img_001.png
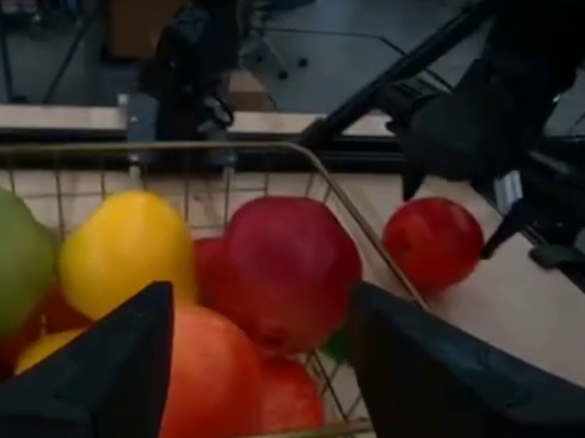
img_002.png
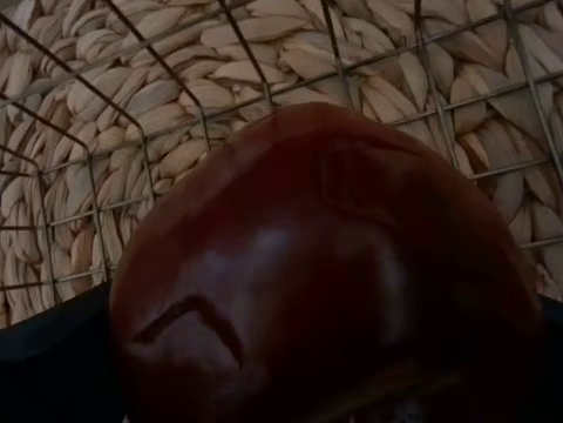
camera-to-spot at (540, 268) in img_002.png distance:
4.9 in
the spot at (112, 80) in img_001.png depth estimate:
93.3 in
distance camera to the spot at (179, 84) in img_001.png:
21.2 in
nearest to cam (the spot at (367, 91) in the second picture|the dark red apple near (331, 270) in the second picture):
The dark red apple near (331, 270) in the second picture
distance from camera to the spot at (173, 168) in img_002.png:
6.3 in
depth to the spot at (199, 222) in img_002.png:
2.5 in
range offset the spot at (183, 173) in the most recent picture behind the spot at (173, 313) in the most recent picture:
3.8 in
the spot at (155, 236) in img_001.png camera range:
10.4 in
